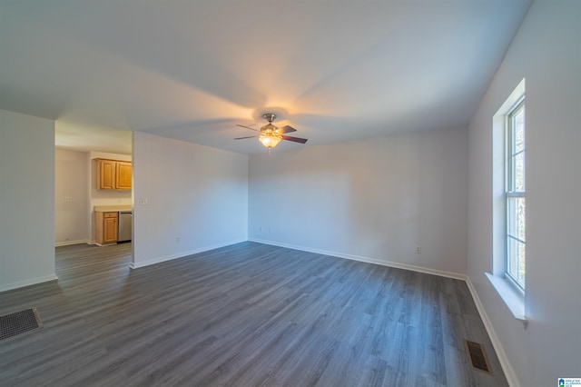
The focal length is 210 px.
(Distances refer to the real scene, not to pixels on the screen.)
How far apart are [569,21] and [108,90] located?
359cm

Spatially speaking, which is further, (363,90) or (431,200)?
(431,200)

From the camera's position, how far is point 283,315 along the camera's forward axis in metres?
2.46

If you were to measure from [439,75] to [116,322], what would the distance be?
420 centimetres

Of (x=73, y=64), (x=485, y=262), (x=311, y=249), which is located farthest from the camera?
(x=311, y=249)

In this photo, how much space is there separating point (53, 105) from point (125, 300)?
272 centimetres

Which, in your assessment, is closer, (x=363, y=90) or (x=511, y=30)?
(x=511, y=30)

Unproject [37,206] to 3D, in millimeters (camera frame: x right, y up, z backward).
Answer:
(-3909, -204, -3258)

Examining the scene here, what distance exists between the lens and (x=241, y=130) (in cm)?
383

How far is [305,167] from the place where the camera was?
5.22 m

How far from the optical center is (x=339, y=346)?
1972 mm

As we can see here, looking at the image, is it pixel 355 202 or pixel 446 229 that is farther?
pixel 355 202

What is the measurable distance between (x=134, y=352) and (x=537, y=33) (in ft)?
12.2

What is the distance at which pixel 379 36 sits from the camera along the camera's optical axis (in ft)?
5.01

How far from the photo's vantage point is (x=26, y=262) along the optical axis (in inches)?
125

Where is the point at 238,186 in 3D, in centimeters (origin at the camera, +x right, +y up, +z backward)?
(-150, 20, -604)

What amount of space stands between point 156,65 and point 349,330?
3173 mm

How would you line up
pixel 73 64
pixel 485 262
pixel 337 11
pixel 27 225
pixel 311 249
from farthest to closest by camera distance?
pixel 311 249 > pixel 27 225 > pixel 485 262 > pixel 73 64 > pixel 337 11

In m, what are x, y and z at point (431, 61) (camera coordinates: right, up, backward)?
(1.21, 1.13, -1.81)

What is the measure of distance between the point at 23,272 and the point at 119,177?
3.64m

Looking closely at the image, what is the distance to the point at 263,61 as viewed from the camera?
1814 mm

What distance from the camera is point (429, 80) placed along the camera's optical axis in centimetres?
211

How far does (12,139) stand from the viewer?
303 cm
